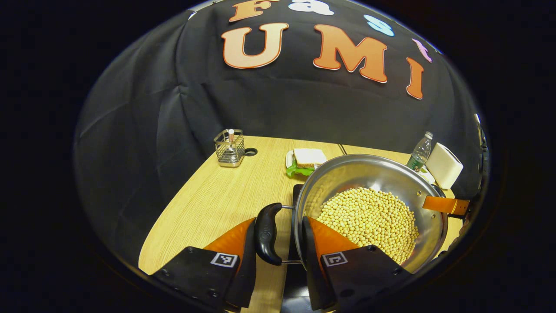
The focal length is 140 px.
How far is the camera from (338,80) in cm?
45.8

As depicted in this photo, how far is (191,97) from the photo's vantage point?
0.556 m

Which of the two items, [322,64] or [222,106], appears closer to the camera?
[322,64]

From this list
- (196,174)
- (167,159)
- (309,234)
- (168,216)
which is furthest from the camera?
(167,159)

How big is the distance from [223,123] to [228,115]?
0.058 meters

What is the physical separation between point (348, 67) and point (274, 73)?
12.74 inches

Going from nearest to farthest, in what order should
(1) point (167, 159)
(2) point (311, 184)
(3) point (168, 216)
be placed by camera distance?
1. (2) point (311, 184)
2. (3) point (168, 216)
3. (1) point (167, 159)

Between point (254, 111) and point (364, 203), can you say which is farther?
point (254, 111)

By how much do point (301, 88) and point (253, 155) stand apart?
374mm

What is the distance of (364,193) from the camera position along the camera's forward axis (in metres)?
0.200

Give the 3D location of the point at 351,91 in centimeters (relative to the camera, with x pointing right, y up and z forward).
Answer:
(31.6, 32.1, 47.7)

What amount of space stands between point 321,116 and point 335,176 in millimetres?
459

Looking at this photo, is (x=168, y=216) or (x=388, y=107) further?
(x=388, y=107)

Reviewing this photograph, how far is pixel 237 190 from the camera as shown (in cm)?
36.7

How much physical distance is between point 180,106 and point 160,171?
0.384 meters

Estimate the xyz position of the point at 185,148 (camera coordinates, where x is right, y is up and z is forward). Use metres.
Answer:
(-0.496, 0.054, 0.625)

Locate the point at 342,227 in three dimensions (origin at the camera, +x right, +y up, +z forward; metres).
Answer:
(0.090, -0.110, 0.154)

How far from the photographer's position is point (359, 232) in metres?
0.141

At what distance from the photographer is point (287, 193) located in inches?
14.10

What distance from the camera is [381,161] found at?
19.3 centimetres

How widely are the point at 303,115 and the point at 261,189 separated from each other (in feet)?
1.357

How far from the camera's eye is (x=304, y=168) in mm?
397

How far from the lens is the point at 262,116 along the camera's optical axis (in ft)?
2.042
